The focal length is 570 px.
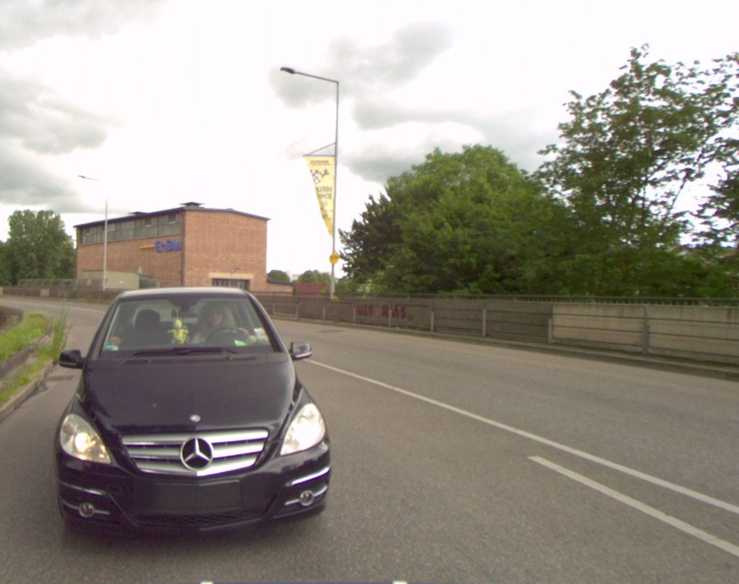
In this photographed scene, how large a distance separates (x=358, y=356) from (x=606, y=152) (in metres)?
11.2

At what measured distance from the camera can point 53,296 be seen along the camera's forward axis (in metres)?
47.9

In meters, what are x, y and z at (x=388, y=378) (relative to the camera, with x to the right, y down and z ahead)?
(0.19, 1.54, 10.70)

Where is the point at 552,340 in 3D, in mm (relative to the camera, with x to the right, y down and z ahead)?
(3563, 1045, 13746)

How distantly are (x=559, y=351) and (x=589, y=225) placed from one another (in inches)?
377

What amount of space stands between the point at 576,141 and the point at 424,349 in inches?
352

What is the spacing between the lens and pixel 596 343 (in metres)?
12.9

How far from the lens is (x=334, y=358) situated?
13.1 meters

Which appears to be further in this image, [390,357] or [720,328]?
[390,357]

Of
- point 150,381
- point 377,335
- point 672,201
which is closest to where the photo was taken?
point 150,381

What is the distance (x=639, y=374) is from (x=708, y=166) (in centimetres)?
996

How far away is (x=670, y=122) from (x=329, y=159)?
38.2ft

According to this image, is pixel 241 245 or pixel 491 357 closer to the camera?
pixel 491 357

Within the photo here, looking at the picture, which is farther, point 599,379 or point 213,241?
point 213,241

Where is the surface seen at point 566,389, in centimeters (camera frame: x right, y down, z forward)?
(282, 151, 1010)

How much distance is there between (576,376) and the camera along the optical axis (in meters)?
11.3

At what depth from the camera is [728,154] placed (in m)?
18.7

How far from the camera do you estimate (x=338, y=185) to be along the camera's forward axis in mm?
25263

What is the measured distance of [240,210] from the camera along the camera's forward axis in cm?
5606

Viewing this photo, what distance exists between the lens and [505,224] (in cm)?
2373

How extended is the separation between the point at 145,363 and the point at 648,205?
2068 cm

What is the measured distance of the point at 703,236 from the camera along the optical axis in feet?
70.5

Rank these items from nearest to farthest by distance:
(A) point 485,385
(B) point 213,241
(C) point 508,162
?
(A) point 485,385 → (C) point 508,162 → (B) point 213,241
